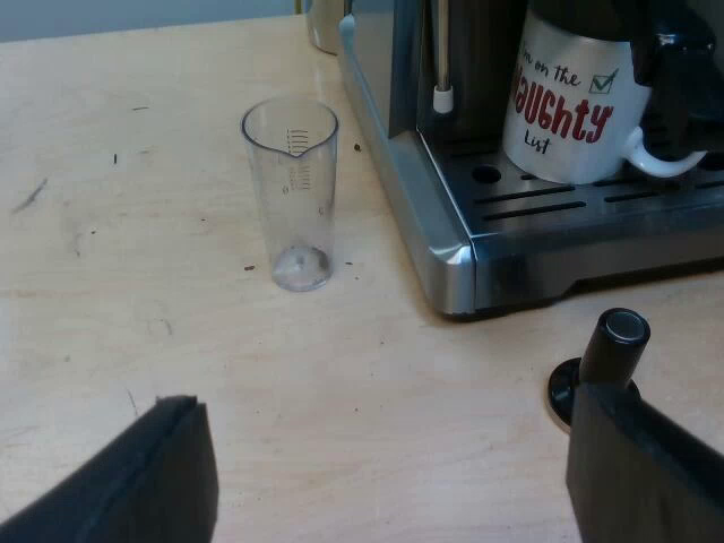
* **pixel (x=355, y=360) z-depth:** 0.400 metres
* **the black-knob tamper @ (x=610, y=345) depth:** 0.331 metres
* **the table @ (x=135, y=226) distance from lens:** 0.475 metres
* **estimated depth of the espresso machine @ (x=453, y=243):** 0.391 metres
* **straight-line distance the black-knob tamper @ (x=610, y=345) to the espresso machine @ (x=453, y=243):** 0.105 metres
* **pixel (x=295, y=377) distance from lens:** 0.391 metres
